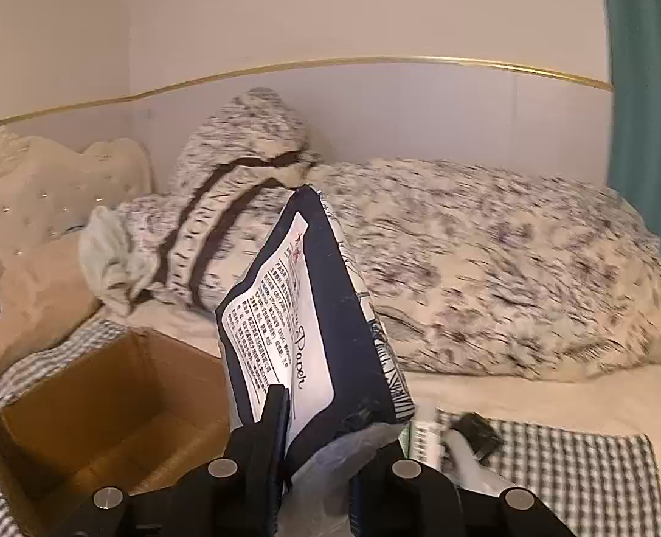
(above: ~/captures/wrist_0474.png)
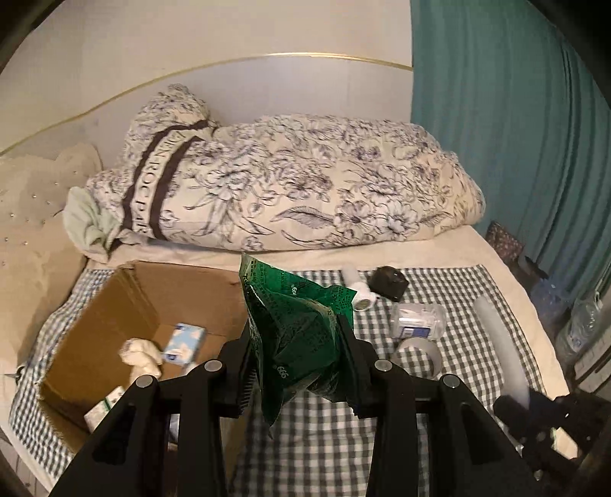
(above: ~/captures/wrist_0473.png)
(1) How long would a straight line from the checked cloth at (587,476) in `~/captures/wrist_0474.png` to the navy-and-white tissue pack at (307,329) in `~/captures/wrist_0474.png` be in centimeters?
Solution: roughly 48.2 centimetres
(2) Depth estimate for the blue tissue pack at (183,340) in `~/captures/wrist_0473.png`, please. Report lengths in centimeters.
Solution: roughly 33.3 centimetres
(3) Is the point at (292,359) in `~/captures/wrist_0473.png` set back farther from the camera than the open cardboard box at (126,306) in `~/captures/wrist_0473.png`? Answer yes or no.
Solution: no
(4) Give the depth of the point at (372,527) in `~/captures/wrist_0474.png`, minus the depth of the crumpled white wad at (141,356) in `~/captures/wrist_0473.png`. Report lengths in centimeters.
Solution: -22.4 centimetres
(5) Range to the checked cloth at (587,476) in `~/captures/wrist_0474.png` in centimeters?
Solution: roughly 34.3 centimetres
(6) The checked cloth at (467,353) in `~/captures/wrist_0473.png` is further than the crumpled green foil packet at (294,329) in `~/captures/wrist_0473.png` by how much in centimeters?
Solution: roughly 22.2 centimetres
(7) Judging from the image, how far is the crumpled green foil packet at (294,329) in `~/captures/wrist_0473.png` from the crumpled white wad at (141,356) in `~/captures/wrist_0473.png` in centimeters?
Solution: roughly 33.2 centimetres
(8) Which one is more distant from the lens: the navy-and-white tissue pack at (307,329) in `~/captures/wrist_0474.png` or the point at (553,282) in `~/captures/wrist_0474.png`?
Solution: the point at (553,282) in `~/captures/wrist_0474.png`
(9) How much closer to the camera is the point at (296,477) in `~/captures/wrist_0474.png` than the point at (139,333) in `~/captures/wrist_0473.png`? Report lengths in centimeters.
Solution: 25.1 centimetres
